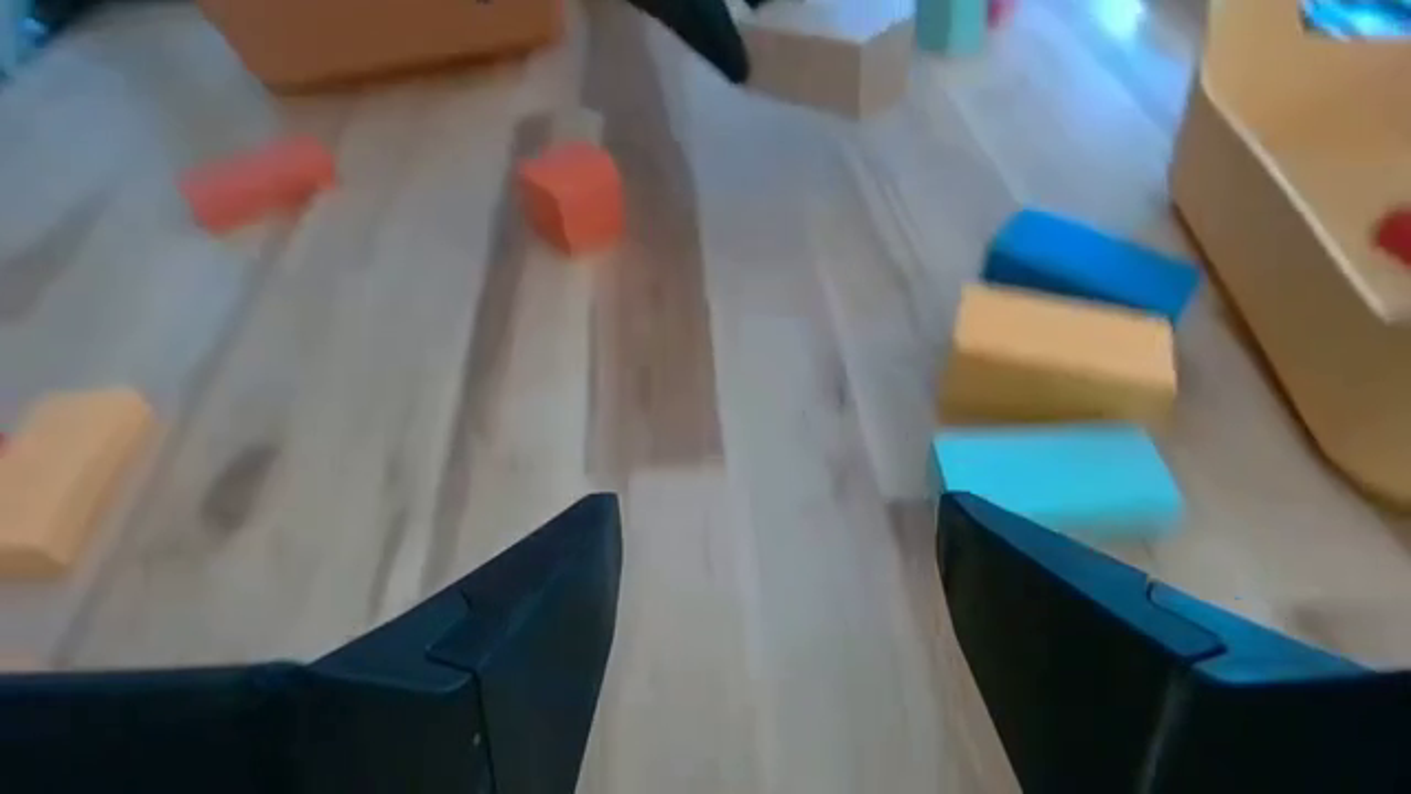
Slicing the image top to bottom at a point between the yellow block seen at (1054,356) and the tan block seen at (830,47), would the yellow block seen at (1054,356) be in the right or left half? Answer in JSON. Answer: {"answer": "right"}
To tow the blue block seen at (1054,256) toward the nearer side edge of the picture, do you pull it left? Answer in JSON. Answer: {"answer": "no"}
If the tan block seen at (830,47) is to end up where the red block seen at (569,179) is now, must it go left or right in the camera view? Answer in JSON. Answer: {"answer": "left"}
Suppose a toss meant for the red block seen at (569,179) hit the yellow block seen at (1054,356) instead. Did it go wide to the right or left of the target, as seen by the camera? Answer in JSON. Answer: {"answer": "right"}
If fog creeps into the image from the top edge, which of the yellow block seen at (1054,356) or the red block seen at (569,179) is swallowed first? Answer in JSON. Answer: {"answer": "the red block"}
